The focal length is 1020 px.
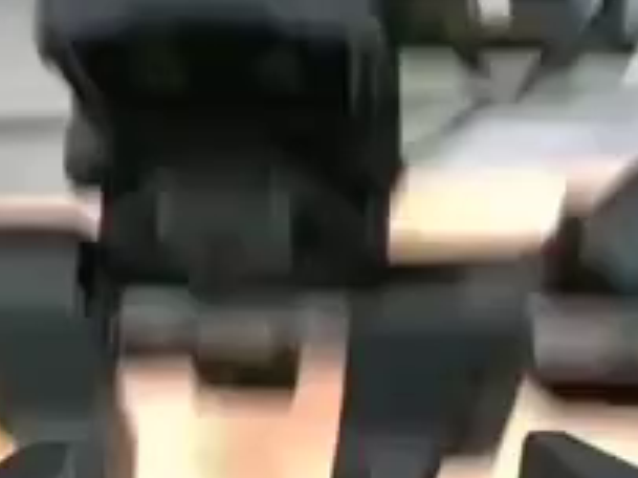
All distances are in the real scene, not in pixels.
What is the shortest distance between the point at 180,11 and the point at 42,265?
56mm

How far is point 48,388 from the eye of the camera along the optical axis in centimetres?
16.5

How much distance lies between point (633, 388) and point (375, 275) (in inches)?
2.31

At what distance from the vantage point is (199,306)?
0.188 meters

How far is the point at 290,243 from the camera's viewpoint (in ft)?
0.596

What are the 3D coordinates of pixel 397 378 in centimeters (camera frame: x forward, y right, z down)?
(16.2, 1.2, 2.2)

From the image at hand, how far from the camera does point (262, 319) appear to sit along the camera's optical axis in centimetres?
18.8

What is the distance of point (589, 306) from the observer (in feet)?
0.605

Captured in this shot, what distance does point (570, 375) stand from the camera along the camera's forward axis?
0.197 meters

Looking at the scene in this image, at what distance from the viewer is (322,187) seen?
181 millimetres

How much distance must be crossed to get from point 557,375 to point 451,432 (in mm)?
41

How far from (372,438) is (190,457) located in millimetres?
414

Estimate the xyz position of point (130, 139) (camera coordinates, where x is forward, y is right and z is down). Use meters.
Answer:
(0.178, -0.034, -0.017)

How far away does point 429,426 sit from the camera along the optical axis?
0.163 m

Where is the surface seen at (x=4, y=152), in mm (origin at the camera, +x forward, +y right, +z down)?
(2324, -737, -202)

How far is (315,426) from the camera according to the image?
1.925 ft
